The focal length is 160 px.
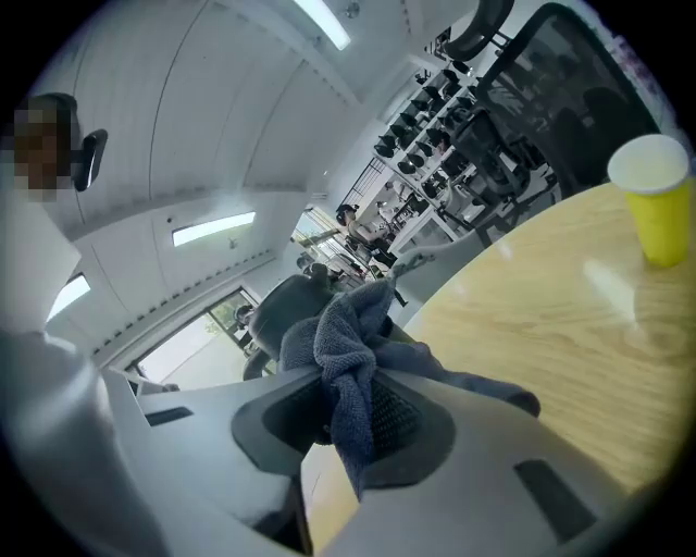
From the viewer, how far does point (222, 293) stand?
282.6cm

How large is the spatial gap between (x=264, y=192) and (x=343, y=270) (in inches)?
130.92

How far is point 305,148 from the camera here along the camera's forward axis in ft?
7.512

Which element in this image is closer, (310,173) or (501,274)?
(501,274)

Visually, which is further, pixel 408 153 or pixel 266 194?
pixel 266 194

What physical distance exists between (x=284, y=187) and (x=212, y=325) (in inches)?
113.82

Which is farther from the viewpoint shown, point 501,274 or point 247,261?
point 247,261

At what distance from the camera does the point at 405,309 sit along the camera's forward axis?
1.138 m

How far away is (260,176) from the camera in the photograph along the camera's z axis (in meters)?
2.061

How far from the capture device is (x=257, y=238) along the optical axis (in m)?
3.176

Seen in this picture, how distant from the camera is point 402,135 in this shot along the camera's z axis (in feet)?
5.734

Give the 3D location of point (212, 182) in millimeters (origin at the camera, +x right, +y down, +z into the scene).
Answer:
(-1649, -1209, 1461)

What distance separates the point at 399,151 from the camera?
186.0 centimetres

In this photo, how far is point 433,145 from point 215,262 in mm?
3929

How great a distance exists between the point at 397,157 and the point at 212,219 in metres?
2.721

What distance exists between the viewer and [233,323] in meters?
2.780

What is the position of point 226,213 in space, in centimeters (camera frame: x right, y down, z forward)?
(-182.3, -101.9, 201.7)

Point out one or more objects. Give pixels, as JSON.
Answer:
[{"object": "cloth", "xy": [350, 366]}, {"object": "office chair", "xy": [276, 310]}, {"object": "cup", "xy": [650, 197]}]
